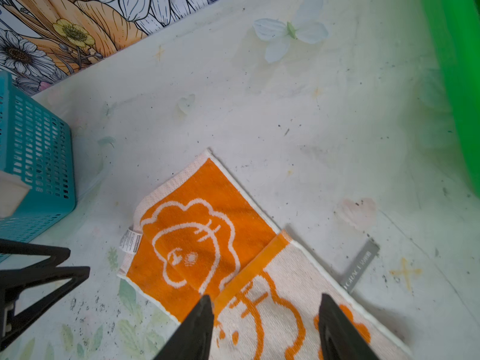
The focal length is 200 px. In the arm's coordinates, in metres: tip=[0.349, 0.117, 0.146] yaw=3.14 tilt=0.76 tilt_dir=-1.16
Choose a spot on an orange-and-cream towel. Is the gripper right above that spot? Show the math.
Orange-and-cream towel: pixel (214, 249)
Where the gripper would land: (308, 265)
Error right in the picture ≈ -0.118 m
Error up in the picture ≈ 0.016 m
Picture right, in the arm's axes = (cos(yaw), sin(yaw)) = (cos(3.14), sin(3.14)) = (-1.000, 0.002)
Picture up, in the arm's axes = (-sin(yaw), cos(yaw)) = (-0.002, -1.000)
Move = error right · picture right + error up · picture up = -0.118 · (-1.000, 0.002) + 0.016 · (-0.002, -1.000) = (0.118, -0.016) m
New position = tip + move = (0.349, 0.117) + (0.118, -0.016) = (0.467, 0.101) m
Distance to move = √(0.118² + (-0.016)²) = 0.119 m
Lined up (within 0.02 m)? 0.119 ≥ 0.02, so no
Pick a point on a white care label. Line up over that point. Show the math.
White care label: pixel (129, 241)
Where the gripper would land: (308, 265)
Error right in the picture ≈ -0.270 m
Error up in the picture ≈ 0.025 m
Picture right, in the arm's axes = (cos(yaw), sin(yaw)) = (cos(3.14), sin(3.14)) = (-1.000, 0.002)
Picture up, in the arm's axes = (-sin(yaw), cos(yaw)) = (-0.002, -1.000)
Move = error right · picture right + error up · picture up = -0.270 · (-1.000, 0.002) + 0.025 · (-0.002, -1.000) = (0.270, -0.026) m
New position = tip + move = (0.349, 0.117) + (0.270, -0.026) = (0.619, 0.091) m
Distance to move = √(0.270² + (-0.026)²) = 0.271 m
Lined up before moving (within 0.02 m)? 0.271 ≥ 0.02, so no
